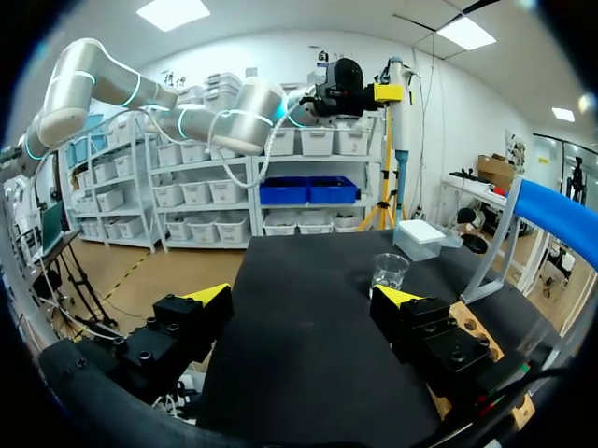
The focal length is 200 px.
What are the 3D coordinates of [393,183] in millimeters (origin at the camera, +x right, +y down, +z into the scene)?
(1108, -420, 2203)

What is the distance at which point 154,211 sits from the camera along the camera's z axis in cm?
171.5

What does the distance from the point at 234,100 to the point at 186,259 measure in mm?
1672

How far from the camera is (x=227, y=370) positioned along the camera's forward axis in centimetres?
20.1

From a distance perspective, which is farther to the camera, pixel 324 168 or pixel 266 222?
pixel 324 168

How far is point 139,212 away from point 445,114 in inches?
162.93

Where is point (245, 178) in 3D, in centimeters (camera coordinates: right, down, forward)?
(-55.3, -37.6, 181.6)

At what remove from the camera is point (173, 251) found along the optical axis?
1913mm

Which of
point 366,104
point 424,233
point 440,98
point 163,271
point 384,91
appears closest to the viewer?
point 384,91

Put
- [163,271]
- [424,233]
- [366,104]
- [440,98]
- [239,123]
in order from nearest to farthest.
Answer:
[366,104] → [239,123] → [424,233] → [163,271] → [440,98]

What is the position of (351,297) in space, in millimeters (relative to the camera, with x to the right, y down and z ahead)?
(95, 155, 354)

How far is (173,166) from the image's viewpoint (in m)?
1.601

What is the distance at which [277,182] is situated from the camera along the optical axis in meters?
2.049

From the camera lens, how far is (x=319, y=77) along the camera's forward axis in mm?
1802

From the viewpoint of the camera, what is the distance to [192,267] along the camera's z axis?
166.8cm

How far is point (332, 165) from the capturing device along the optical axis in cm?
217.7

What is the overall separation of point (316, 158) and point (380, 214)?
30.43 inches

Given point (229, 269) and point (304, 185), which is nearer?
point (229, 269)

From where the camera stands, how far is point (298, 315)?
31.4 centimetres

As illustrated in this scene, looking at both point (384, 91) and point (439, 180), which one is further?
point (439, 180)

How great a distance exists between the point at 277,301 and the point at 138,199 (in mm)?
2197

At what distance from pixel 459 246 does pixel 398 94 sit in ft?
1.641

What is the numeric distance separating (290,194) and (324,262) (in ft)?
4.095
